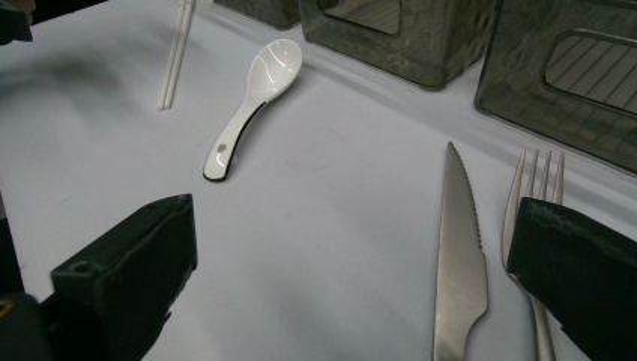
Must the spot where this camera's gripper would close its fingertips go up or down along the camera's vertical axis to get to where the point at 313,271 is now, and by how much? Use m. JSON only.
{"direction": "down", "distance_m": 0.037}

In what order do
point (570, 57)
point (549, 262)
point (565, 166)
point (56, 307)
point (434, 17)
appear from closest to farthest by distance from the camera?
1. point (56, 307)
2. point (549, 262)
3. point (565, 166)
4. point (434, 17)
5. point (570, 57)

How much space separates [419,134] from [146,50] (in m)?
0.303

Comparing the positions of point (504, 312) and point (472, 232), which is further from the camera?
point (472, 232)

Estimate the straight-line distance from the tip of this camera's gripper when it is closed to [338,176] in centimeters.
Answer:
8.0

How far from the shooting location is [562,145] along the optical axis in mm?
184

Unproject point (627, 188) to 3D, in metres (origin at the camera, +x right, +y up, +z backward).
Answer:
(0.153, -0.004, -0.160)

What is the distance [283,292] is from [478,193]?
112mm

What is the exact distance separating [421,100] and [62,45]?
420mm

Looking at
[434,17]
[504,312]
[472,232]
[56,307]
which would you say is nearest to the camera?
[56,307]

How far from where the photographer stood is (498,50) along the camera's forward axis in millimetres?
181

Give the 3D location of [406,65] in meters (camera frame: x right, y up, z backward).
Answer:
(0.063, 0.082, -0.234)

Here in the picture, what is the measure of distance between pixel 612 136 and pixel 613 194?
3.0cm

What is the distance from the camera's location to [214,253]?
6.64 inches

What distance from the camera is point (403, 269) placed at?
0.489 ft

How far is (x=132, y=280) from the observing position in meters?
0.060

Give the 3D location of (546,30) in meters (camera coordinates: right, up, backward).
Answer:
(0.112, 0.073, -0.159)

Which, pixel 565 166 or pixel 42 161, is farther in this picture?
pixel 42 161

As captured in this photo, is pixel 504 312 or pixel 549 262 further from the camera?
pixel 504 312

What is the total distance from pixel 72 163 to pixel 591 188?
324 millimetres

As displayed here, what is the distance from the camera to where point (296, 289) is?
150 mm

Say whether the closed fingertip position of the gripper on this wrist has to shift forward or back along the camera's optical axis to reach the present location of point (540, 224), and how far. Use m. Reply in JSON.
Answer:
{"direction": "back", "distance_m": 0.038}

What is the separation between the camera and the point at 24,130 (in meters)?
0.273

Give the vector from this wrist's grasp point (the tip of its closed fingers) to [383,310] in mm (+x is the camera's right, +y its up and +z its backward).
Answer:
(19, -49, -26)

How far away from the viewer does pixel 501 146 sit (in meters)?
0.189

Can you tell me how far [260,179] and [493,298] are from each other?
0.441 ft

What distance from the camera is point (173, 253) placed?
0.237ft
